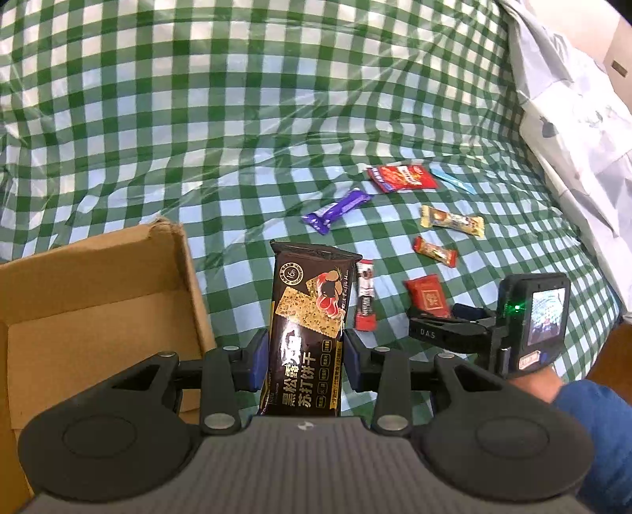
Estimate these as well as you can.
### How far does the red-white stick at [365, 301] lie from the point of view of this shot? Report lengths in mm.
Approx. 363 mm

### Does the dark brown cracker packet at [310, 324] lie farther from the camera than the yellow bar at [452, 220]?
No

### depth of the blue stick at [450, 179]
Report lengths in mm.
Approx. 543 mm

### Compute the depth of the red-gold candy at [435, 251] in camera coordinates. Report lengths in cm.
Approx. 42 cm

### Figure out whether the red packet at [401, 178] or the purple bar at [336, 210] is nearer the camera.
The purple bar

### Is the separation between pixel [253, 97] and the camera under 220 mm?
No

